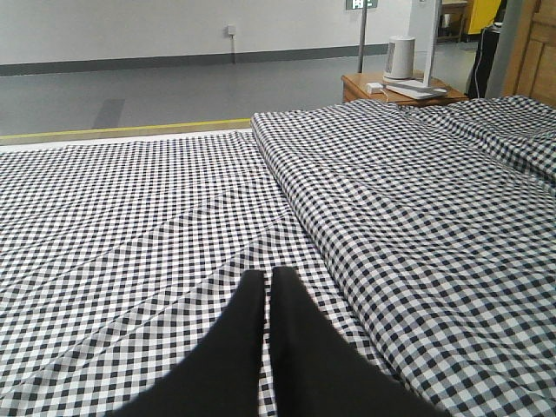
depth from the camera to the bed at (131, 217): 99.4 centimeters
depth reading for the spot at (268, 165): 119.5 centimeters
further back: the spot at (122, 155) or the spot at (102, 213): the spot at (122, 155)
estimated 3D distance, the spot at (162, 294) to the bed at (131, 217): 29.6 centimeters
